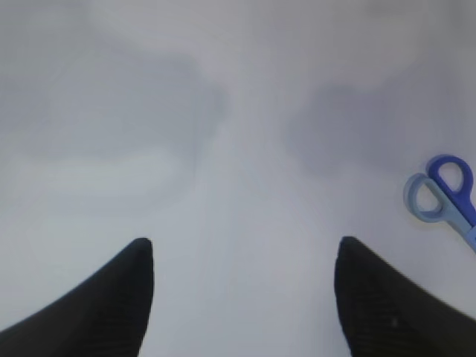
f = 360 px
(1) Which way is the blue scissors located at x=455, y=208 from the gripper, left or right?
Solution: right
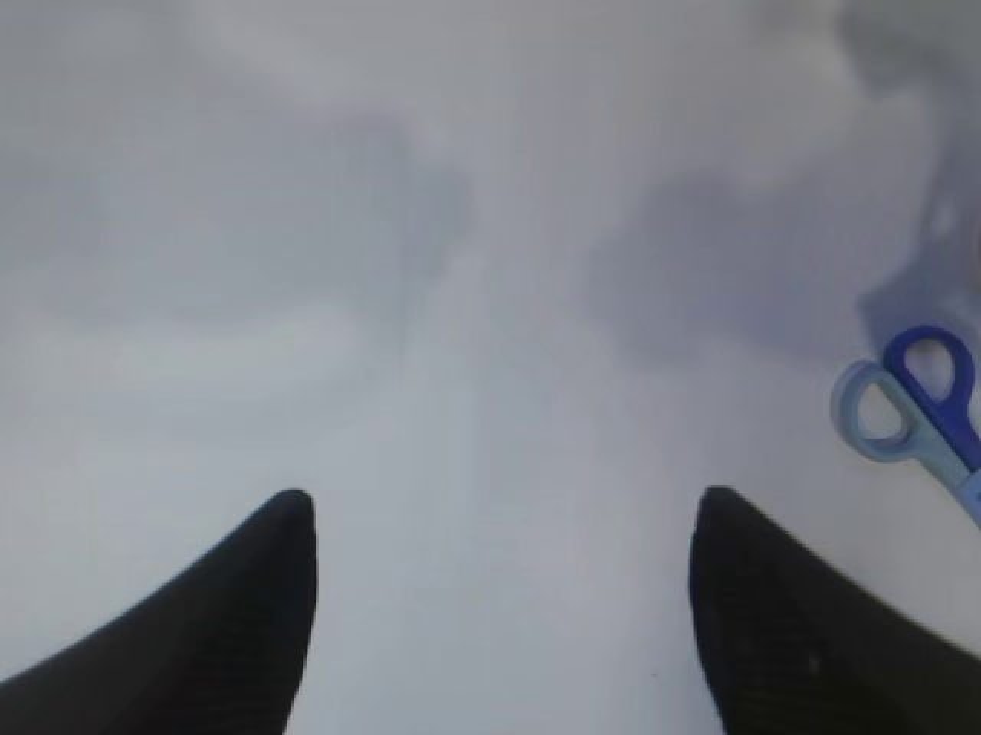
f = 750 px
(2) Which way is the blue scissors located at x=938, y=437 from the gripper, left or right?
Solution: right
